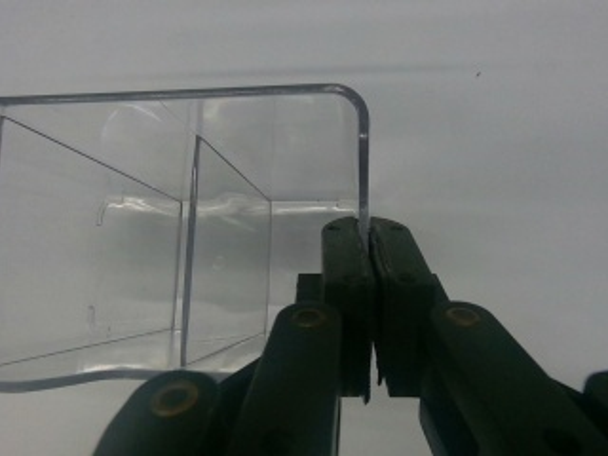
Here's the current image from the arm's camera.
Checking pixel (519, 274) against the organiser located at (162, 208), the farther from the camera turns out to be the organiser located at (162, 208).
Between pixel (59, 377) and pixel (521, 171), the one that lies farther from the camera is pixel (59, 377).
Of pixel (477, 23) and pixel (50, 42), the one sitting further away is pixel (50, 42).
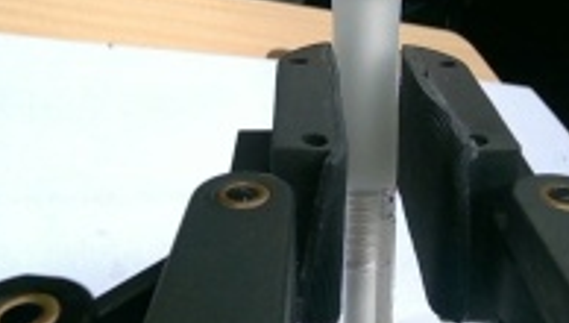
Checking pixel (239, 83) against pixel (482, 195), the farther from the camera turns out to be pixel (239, 83).
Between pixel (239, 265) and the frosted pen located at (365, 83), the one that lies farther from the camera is the frosted pen located at (365, 83).
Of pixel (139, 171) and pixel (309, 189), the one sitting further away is pixel (139, 171).
